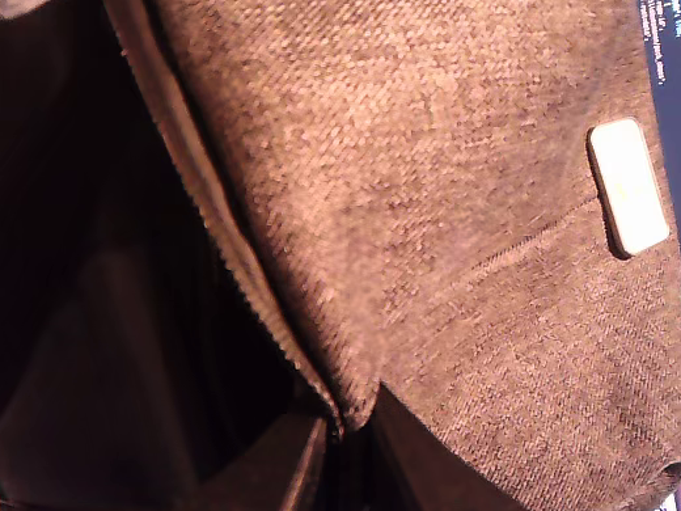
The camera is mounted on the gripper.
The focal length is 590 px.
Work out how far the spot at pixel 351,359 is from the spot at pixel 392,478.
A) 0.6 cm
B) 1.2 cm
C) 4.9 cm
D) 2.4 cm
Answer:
D)
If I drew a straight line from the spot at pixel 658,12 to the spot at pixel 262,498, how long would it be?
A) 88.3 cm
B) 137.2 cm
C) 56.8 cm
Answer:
C)
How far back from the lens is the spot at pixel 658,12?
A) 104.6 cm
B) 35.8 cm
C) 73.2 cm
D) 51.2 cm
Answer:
D)
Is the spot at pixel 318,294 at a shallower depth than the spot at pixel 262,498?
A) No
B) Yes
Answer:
A)
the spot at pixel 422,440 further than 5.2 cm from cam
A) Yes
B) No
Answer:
A)
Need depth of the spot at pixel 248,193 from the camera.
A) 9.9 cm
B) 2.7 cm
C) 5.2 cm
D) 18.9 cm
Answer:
A)
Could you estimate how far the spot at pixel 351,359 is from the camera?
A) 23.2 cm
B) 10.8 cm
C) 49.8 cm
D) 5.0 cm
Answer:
B)
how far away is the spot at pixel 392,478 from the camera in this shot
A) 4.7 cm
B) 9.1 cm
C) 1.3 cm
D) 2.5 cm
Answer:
B)
